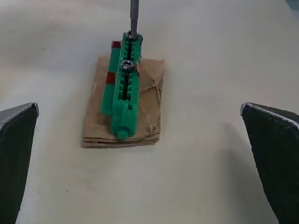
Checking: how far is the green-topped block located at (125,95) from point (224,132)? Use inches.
Close to 1.5 inches.
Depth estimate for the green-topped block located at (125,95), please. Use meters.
Its depth is about 0.106 meters.
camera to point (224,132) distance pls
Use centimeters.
11.5 centimeters.
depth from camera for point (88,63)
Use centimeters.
I'd estimate 13.7 centimeters.
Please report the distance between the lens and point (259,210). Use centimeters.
Point (259,210) sits about 9.7 centimeters away.
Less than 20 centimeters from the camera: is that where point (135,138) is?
Yep.
